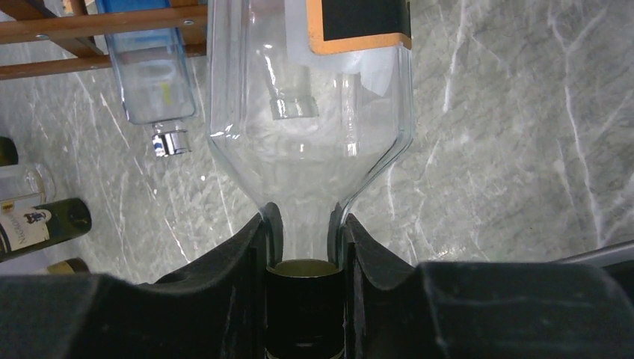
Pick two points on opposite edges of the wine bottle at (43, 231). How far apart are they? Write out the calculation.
Actual size ≈ 6.9 cm
Edge pixels: (35, 206), (48, 246)
Apparent size = √((48 − 35)² + (246 − 206)²) = 42 px
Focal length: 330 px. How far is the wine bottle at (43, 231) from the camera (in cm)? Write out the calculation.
Depth = focal length × actual size ÷ apparent size = 330 × 6.9 ÷ 42 = 54.2 cm
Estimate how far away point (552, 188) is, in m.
0.230
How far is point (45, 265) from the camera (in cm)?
75.7
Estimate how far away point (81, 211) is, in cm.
58.5
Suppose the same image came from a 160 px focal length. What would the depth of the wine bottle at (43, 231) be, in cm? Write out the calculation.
Depth = focal length × actual size ÷ apparent size = 160 × 6.9 ÷ 42 = 26.3 cm
